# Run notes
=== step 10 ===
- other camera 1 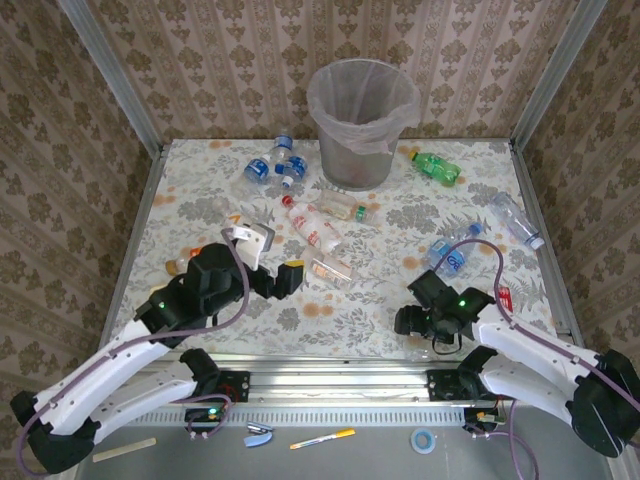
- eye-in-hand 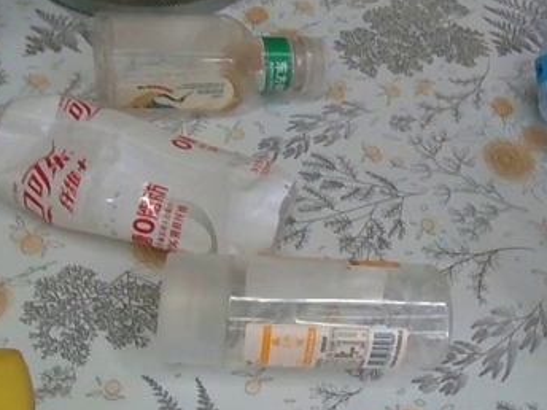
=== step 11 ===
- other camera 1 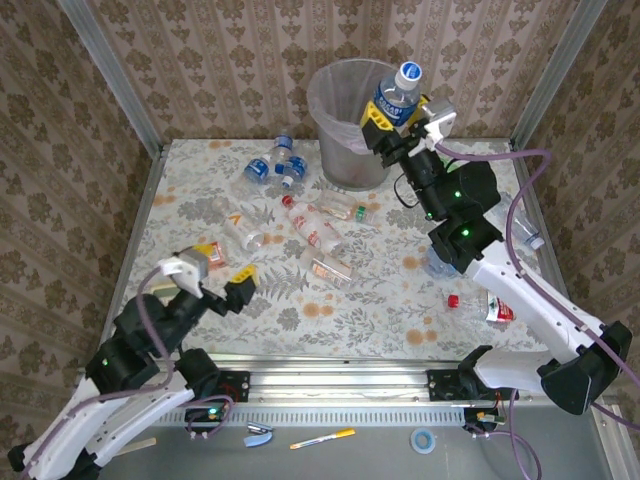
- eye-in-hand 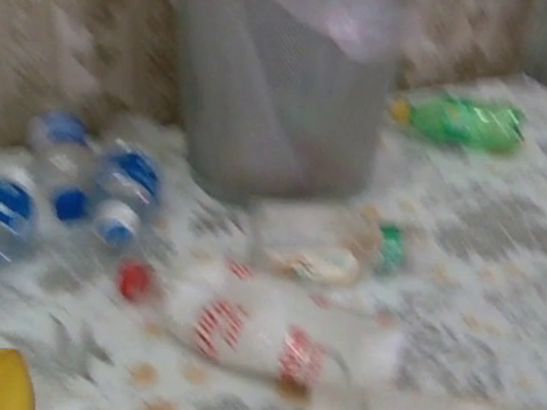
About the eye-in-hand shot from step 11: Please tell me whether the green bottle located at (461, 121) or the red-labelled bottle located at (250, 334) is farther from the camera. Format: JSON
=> {"estimate": "green bottle"}
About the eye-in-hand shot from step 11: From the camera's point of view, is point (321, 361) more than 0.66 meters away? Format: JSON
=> {"estimate": false}
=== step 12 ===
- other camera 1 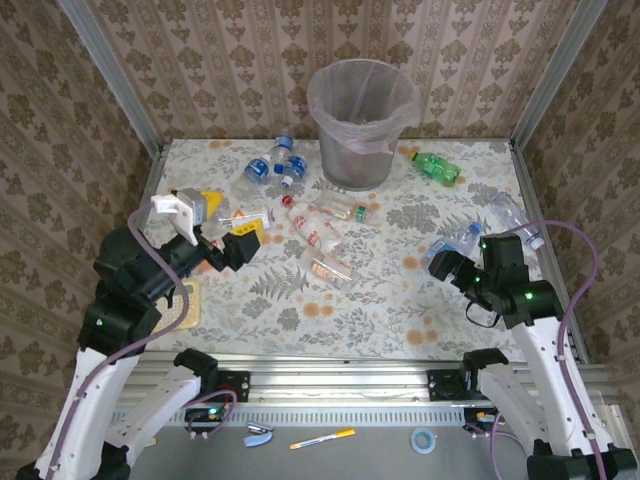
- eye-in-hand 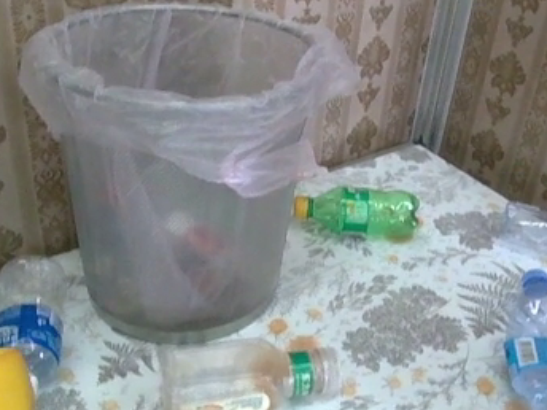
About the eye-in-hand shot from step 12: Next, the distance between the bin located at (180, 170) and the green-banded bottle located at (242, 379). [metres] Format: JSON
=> {"estimate_m": 0.191}
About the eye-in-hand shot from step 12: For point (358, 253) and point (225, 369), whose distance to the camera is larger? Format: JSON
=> {"estimate": "point (358, 253)"}
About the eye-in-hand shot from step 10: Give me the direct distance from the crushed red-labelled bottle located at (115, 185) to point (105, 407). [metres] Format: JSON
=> {"estimate_m": 0.119}
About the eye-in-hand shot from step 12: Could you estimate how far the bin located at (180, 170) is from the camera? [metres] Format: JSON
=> {"estimate_m": 0.513}
